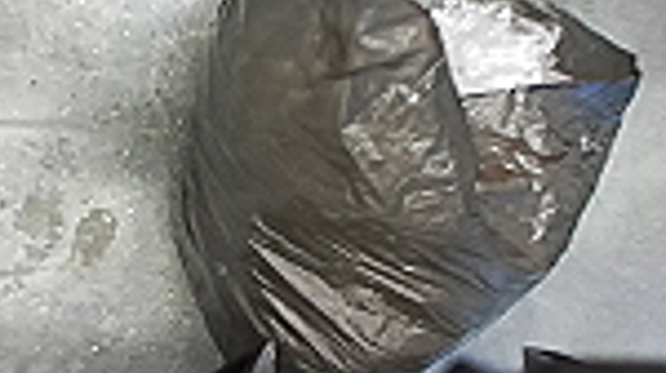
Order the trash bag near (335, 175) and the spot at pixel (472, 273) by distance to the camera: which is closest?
the trash bag near (335, 175)
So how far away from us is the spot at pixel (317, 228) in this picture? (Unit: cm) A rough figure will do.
about 14 cm
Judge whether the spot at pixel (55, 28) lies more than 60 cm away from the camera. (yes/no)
no
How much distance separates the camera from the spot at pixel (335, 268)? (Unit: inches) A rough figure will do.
about 6 in
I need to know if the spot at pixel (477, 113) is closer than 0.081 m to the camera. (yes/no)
no
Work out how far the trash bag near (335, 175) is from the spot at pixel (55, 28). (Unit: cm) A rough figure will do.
about 26 cm
